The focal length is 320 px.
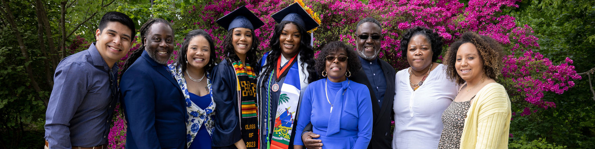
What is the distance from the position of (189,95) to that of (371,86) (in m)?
1.70

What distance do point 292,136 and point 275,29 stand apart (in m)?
1.17

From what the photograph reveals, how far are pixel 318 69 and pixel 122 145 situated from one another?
11.4 feet

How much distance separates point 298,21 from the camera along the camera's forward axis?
11.3 ft

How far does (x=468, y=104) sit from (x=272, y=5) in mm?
3808

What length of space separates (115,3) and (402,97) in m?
7.83

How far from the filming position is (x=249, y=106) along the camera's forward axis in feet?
10.4

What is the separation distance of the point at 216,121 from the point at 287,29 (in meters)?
1.19

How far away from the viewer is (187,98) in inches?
110

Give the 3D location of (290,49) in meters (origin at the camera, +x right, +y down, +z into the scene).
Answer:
(-0.07, -0.26, 3.36)

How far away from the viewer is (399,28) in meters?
4.81

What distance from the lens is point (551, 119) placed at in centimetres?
727

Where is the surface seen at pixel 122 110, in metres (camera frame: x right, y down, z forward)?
(-1.49, 0.31, 2.73)

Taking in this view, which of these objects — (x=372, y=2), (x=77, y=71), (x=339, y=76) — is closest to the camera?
(x=77, y=71)

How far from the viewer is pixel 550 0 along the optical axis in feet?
18.4

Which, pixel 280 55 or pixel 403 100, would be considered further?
pixel 280 55

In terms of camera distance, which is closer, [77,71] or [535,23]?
[77,71]

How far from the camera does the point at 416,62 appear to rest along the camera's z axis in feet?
9.69

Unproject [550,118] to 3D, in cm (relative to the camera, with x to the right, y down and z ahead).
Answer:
(571, 99, 728)

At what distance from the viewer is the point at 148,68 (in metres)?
2.51

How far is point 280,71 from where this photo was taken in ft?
10.9

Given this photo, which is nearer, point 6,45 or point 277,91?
point 277,91

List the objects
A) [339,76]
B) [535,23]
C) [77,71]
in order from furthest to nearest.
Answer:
[535,23] > [339,76] > [77,71]
